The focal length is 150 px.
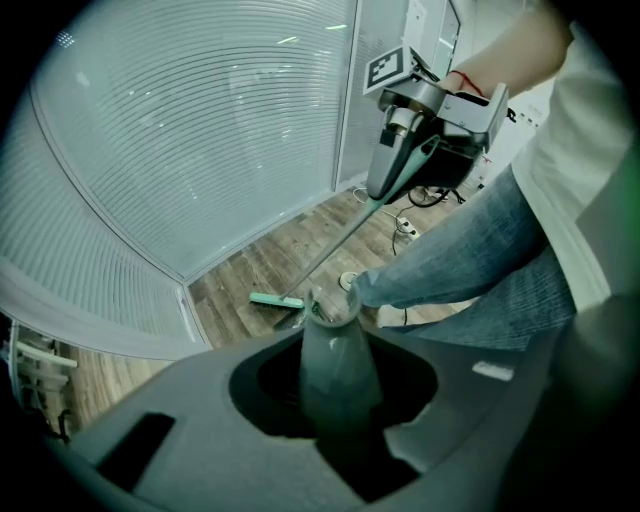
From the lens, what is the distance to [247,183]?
674mm

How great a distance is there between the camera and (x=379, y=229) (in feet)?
3.383

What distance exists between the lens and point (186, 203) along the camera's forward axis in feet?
1.660

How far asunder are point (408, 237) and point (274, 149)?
101.9 centimetres

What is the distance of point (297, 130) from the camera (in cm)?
64.3

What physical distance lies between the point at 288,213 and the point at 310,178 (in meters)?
0.285

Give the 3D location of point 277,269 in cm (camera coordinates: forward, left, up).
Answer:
(82.2, 26.0, -8.8)

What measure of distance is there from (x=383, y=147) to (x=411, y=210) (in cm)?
131.3

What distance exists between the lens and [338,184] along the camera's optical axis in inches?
45.61

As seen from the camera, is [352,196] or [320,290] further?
[352,196]

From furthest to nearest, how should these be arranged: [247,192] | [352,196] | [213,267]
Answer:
[352,196]
[213,267]
[247,192]

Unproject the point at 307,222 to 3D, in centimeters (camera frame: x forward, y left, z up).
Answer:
(103.3, 11.3, 22.0)

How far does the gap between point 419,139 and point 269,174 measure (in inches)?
30.86

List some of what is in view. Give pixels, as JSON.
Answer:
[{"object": "grey-green dustpan handle", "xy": [337, 386]}]

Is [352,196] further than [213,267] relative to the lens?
Yes

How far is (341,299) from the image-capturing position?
0.746 meters

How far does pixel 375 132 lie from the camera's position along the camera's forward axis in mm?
1028

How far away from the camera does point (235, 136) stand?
47.5 centimetres
